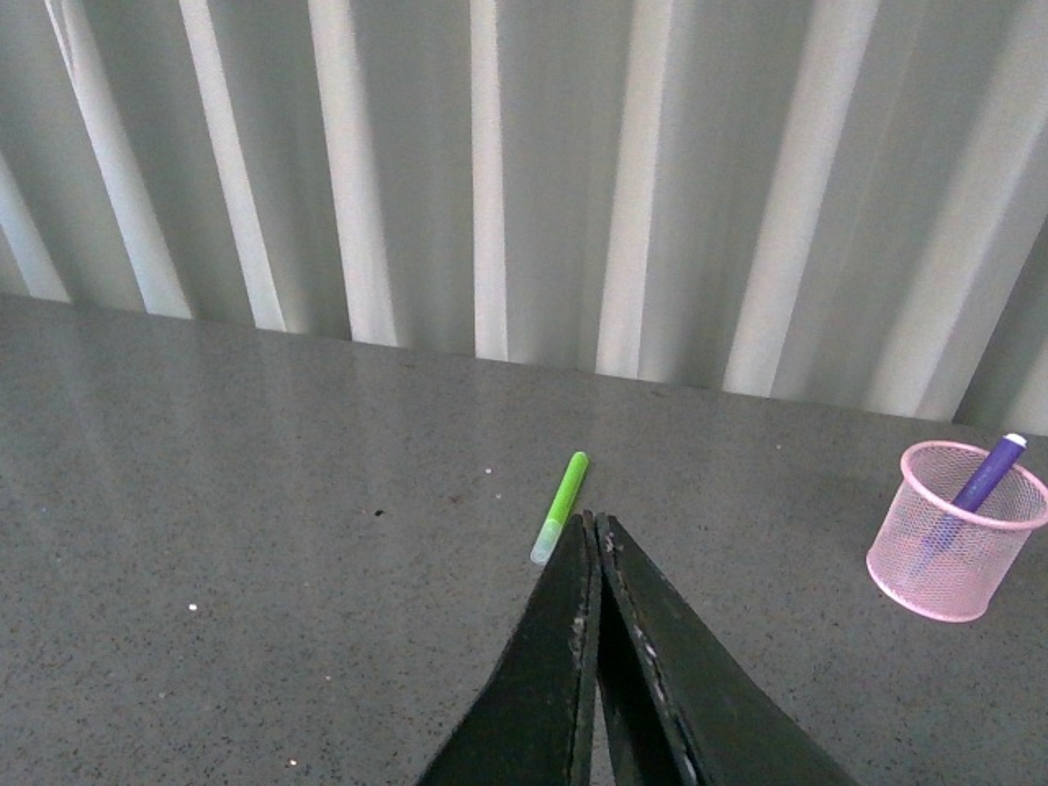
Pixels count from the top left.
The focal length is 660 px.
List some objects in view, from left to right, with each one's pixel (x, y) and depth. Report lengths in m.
- green marker: [562, 505]; 0.526 m
- pink mesh cup: [937, 559]; 0.430 m
- purple marker: [1009, 449]; 0.439 m

